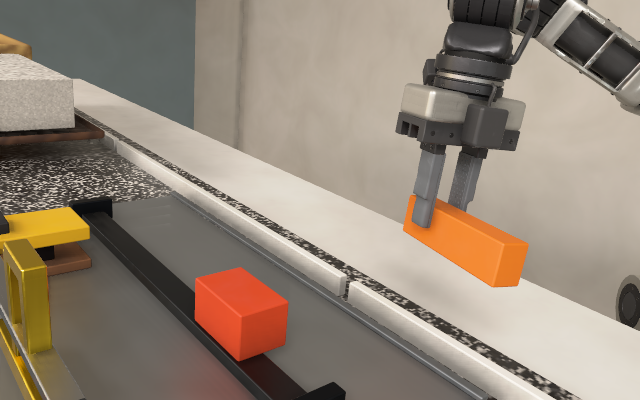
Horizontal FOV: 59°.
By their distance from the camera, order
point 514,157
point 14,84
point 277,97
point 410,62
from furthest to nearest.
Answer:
point 277,97 > point 410,62 > point 514,157 > point 14,84

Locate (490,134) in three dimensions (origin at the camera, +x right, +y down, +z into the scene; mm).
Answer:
(151, -58, 500)

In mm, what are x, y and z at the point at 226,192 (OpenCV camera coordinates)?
(-180, -14, 1089)

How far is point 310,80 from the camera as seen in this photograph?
146.25 inches

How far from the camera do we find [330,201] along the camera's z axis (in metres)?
1.093

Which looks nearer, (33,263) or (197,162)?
(33,263)

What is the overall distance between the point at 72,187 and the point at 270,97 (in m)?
3.242

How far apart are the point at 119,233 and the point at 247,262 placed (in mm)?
167

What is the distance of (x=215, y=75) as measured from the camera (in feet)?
13.864

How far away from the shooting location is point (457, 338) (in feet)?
1.946

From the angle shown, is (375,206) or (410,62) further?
(375,206)

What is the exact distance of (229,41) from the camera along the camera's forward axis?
165.91 inches

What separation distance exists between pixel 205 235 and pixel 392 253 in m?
0.293

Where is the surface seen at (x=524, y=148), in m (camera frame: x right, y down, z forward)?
(0.936, -0.236, 2.588)

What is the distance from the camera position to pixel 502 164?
2.688m

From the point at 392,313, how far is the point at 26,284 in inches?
13.90

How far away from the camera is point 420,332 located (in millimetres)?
564

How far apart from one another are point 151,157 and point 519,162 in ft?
6.369

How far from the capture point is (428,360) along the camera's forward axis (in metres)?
0.520

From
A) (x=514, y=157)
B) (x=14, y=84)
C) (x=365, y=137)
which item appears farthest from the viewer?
(x=365, y=137)

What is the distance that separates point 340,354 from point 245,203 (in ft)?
1.813

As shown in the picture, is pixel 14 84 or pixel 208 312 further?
pixel 14 84

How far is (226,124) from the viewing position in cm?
441.3
